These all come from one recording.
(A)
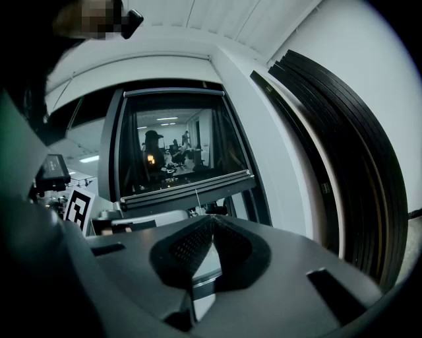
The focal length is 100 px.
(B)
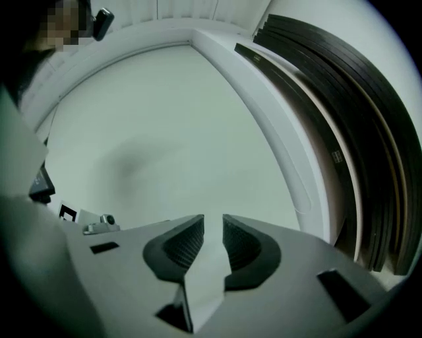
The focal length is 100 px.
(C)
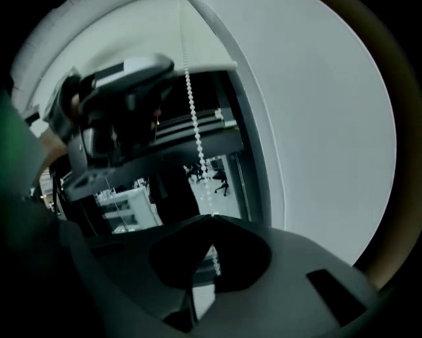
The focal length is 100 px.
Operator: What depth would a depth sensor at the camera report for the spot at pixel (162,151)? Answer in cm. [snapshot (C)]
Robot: 25.4
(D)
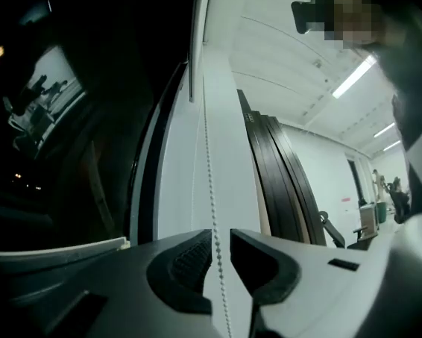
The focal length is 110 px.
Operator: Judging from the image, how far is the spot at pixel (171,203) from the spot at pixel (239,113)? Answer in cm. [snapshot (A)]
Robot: 80.9
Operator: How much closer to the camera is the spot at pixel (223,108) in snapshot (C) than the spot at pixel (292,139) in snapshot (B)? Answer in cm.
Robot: 16.5
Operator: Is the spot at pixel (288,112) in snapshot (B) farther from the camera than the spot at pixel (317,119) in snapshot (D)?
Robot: no
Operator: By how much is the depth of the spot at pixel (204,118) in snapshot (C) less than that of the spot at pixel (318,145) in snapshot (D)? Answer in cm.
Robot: 178.1
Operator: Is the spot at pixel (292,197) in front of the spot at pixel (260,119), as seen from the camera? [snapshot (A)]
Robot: yes
